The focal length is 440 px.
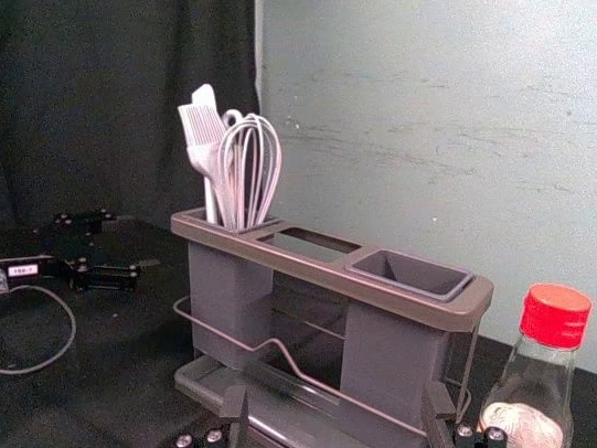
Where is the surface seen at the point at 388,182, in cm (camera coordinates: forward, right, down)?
(82.7, 17.2, -7.8)

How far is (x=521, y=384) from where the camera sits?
22.6 centimetres

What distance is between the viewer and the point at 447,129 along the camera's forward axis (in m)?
0.742

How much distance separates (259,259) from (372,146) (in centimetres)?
59.1

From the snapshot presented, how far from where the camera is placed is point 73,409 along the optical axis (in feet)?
1.166

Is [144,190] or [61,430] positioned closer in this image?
[61,430]

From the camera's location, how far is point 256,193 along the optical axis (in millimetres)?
339

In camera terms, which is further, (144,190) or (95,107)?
(144,190)

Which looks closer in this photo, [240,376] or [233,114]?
[233,114]

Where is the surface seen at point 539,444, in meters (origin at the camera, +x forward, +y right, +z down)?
(0.224, 0.128, 0.117)

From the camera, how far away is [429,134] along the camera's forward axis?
76.2 cm

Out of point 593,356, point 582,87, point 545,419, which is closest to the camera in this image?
point 545,419

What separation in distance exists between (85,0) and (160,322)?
1.920 feet

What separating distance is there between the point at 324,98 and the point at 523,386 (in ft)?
2.370

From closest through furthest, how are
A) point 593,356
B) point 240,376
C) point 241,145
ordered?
point 241,145 → point 240,376 → point 593,356

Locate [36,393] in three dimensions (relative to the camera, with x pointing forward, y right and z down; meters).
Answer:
(0.371, -0.226, 0.147)

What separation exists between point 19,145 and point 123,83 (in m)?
0.206

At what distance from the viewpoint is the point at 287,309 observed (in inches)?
20.99

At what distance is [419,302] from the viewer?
22.4cm

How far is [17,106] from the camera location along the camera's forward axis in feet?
2.370

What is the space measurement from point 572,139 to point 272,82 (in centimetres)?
57.0

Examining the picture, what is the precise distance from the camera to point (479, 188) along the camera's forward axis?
2.406 feet

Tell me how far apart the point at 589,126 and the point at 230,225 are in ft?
1.894
